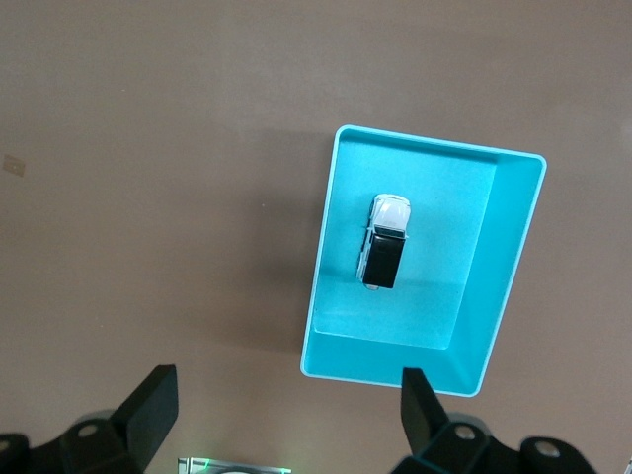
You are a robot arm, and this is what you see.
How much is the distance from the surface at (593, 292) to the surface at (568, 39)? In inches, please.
Roughly 14.2 inches.
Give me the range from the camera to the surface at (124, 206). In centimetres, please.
Roughly 54.3 centimetres.
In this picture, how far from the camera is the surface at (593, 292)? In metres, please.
Roughly 0.571 metres.
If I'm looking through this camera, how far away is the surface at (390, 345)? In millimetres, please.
Roughly 589 millimetres.
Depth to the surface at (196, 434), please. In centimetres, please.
Roughly 64.3 centimetres.
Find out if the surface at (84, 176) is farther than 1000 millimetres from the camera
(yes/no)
No.
